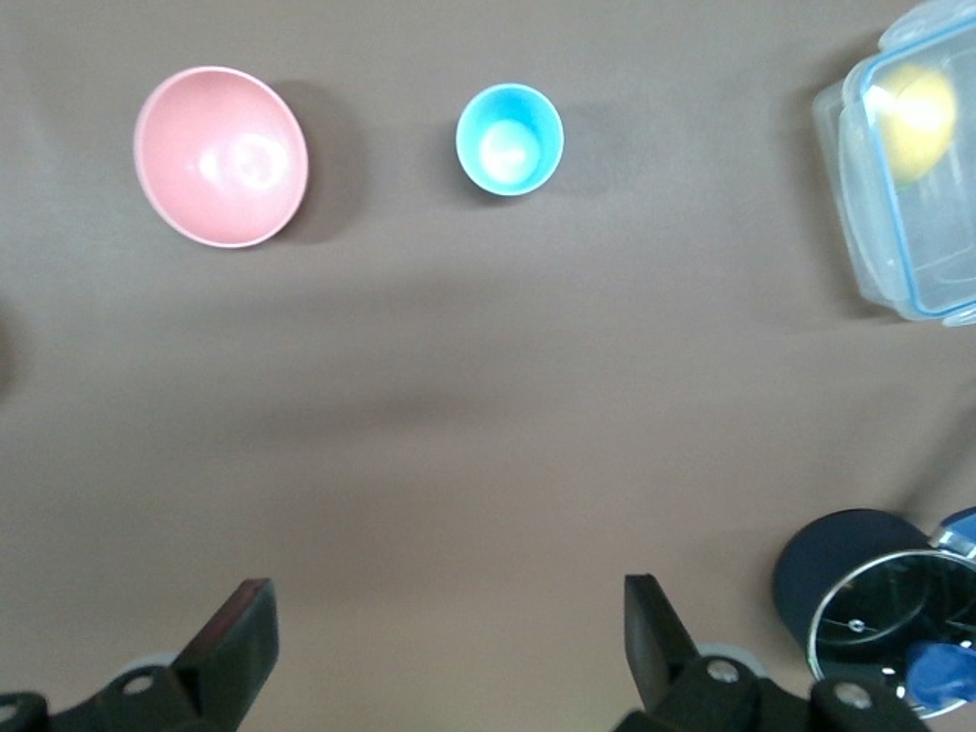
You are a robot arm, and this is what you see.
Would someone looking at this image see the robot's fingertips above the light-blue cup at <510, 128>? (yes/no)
no
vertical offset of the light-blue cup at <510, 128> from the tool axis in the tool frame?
0.221 meters up
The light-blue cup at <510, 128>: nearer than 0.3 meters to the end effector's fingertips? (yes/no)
no
